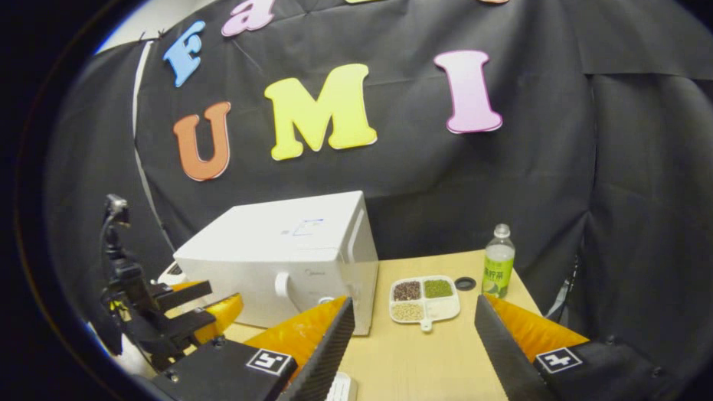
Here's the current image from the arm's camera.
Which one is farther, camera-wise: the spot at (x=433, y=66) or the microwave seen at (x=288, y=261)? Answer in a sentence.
Given the spot at (x=433, y=66) and the microwave seen at (x=288, y=261), the farther one from the lens is the spot at (x=433, y=66).
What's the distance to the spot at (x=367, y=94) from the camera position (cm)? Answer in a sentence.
Looking through the camera, the spot at (x=367, y=94) is about 67.8 cm away.
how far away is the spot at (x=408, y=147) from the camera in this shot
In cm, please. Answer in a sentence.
From the viewpoint of this photo, the spot at (x=408, y=147) is 69.0 cm away.
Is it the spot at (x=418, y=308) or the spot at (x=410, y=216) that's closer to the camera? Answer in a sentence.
Of the spot at (x=418, y=308) and the spot at (x=410, y=216), the shallower in depth is the spot at (x=418, y=308).
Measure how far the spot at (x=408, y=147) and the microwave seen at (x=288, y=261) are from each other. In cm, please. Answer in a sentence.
Going straight from the spot at (x=408, y=147) to the microwave seen at (x=288, y=261) covers 50.3 cm.
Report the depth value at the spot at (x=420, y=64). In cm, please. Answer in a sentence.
The camera sees the spot at (x=420, y=64) at a depth of 60.8 cm.
